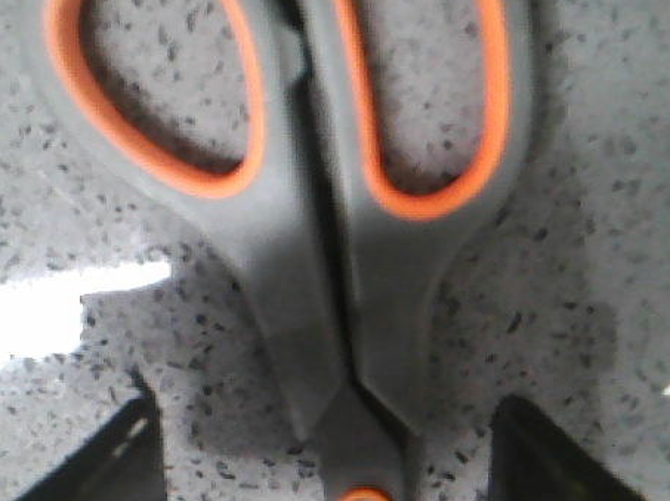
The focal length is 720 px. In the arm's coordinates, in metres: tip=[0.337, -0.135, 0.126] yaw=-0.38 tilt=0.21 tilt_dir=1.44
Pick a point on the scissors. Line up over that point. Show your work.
Scissors: at (339, 260)
Going straight down, the gripper lands at: (340, 425)
Gap right in the picture ≈ 0.001 m
Gap up in the picture ≈ 0.030 m
Picture right, in the arm's axes = (cos(yaw), sin(yaw)) = (cos(-0.38), sin(-0.38)) = (0.929, -0.371)
Picture up, in the arm's axes = (-sin(yaw), cos(yaw)) = (0.371, 0.929)
Move = gap right * picture right + gap up * picture up = 0.001 * (0.929, -0.371) + 0.030 * (0.371, 0.929) = (0.012, 0.027) m
Target = tip + move = (0.337, -0.135) + (0.012, 0.027) = (0.349, -0.108) m
Length of the move = sqrt(0.012^2 + 0.027^2) = 0.030 m
Already lined up (within 0.02 m)? 0.030 >= 0.02, so no
